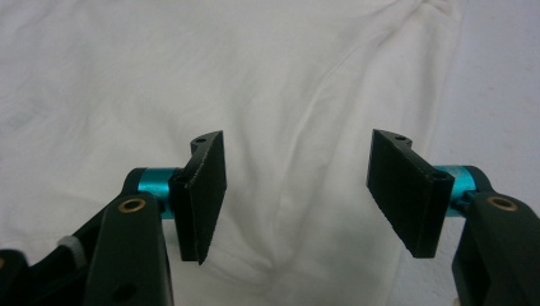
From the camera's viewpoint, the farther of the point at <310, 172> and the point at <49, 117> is the point at <49, 117>.
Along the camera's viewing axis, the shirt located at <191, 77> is 19.1 cm out.
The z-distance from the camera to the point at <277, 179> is 13.5 cm.
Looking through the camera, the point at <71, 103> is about 18.7 cm away.
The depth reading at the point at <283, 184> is 13.3 cm.
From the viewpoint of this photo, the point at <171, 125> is 16.4 cm away.
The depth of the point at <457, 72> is 17.2 cm.
